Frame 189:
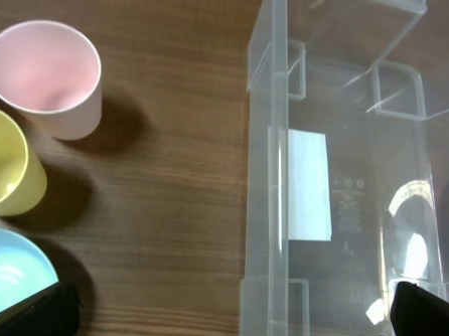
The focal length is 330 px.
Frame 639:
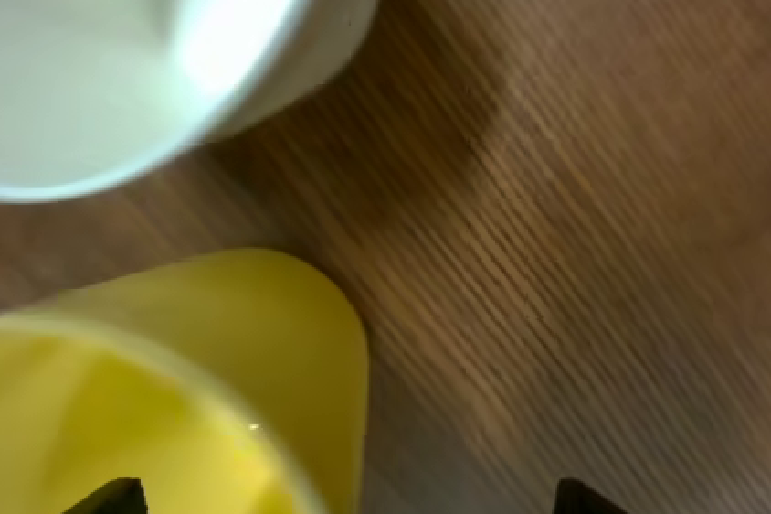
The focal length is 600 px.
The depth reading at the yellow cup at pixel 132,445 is 14.3cm.
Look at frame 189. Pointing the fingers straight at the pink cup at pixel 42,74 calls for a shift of 17.1cm left and 3.1cm up.
